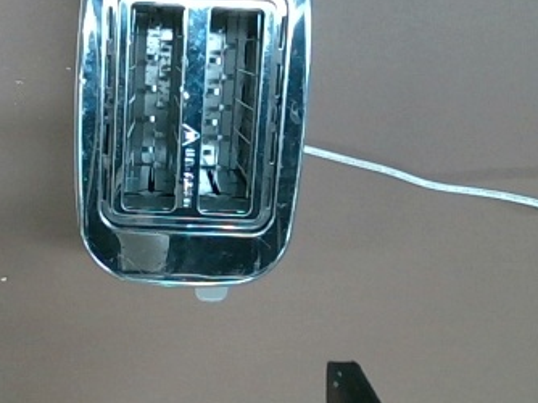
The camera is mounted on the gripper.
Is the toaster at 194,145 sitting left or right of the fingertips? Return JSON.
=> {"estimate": "right"}
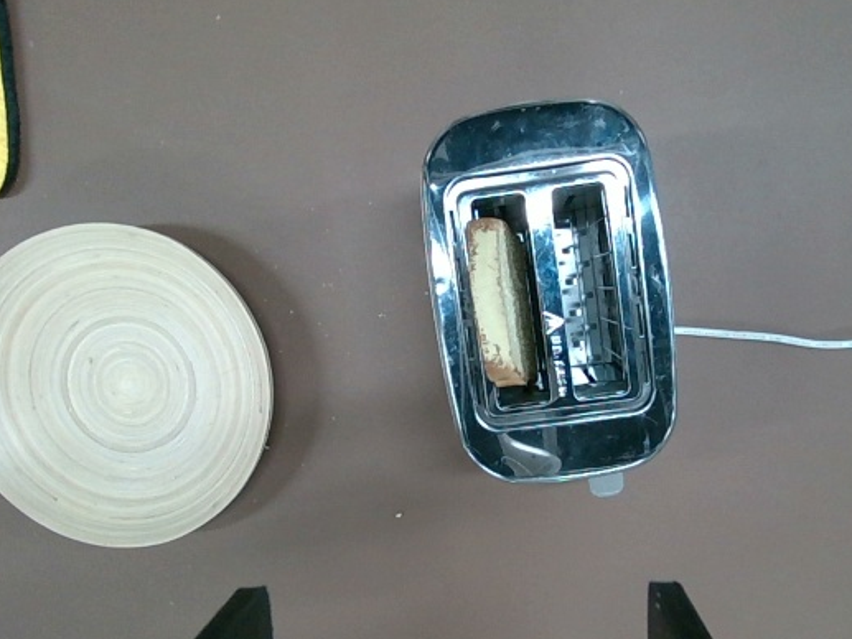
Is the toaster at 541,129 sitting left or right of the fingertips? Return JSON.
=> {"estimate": "right"}
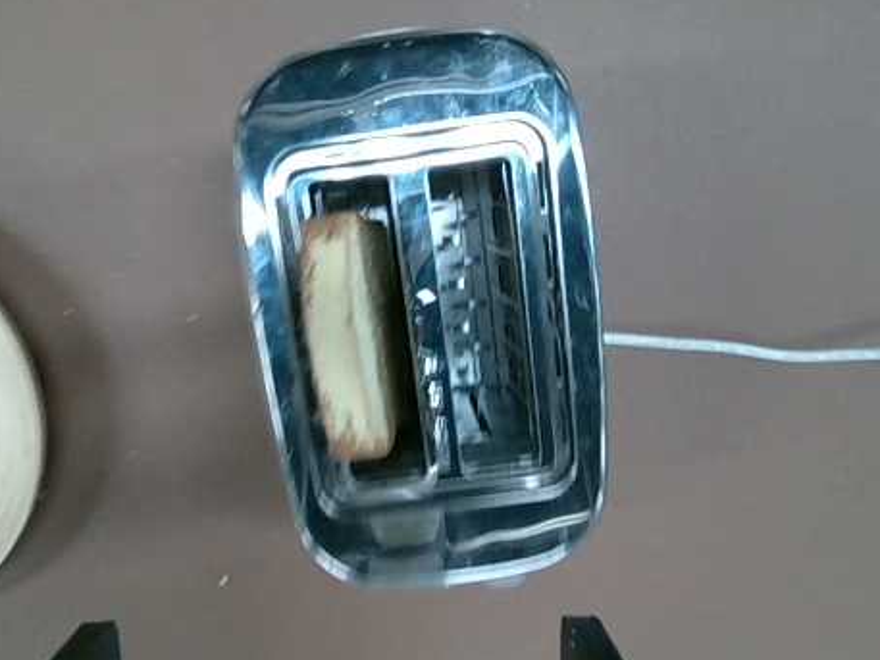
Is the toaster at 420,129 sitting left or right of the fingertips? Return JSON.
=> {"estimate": "right"}
